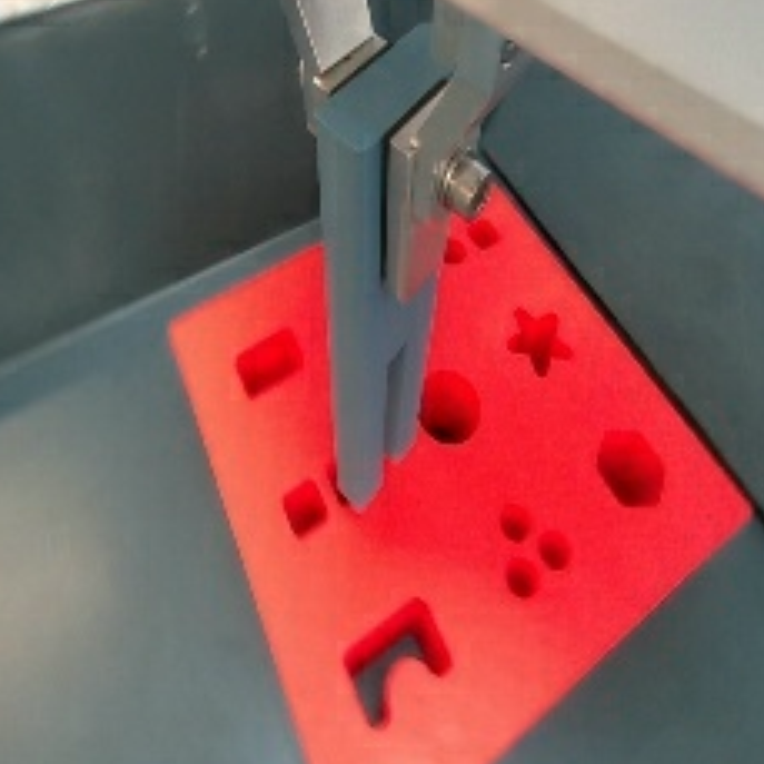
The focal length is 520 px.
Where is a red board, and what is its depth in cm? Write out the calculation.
Position in the image: (548, 495)
Opposite edges: (244, 559), (678, 415)
Span in the image = √((678 - 244)² + (559 - 415)²) = 457 px
Physical span ≈ 23.5 cm
Distance = focal length × physical span / span in the image = 520 × 23.5 / 457 = 26.7 cm
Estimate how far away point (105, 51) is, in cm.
29.1
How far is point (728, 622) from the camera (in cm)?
27.9
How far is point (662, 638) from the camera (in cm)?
27.6
